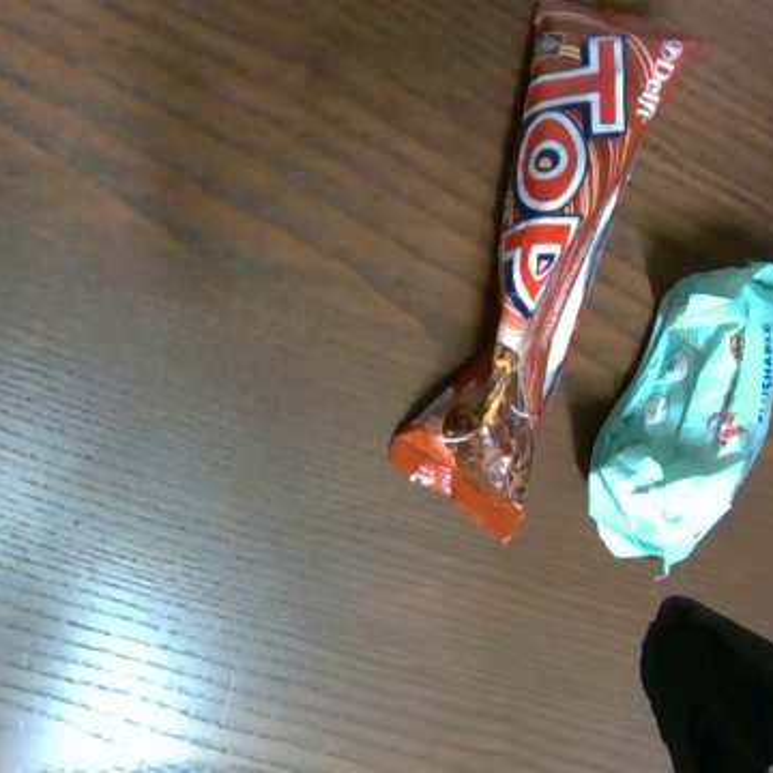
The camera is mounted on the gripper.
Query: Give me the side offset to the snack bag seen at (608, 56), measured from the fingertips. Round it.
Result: 9 cm right to line up with the snack bag seen at (608, 56).
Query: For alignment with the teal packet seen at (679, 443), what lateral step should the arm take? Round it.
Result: That's 13 cm right.
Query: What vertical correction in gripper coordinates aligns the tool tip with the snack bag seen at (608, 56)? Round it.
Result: The up/down move of the end effector in its own frame that lines it up with the snack bag seen at (608, 56) is 7 cm up.
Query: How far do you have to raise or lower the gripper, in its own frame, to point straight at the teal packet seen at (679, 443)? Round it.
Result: The up/down offset of the teal packet seen at (679, 443) from the tool axis, in the gripper frame, is 5 cm down.
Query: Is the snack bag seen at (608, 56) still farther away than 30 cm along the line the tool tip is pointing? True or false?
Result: false
